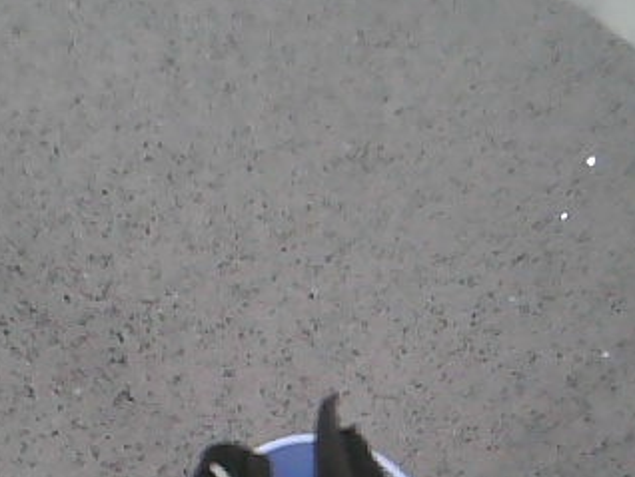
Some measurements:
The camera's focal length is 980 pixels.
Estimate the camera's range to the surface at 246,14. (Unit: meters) Approx. 0.63 m.
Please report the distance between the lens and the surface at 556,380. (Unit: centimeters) Approx. 49 cm.
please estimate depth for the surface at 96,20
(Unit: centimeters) Approx. 61 cm.
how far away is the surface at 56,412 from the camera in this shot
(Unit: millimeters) Approx. 451 mm.
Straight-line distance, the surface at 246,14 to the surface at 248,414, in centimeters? Approx. 28 cm.
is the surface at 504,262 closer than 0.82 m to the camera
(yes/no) Yes.
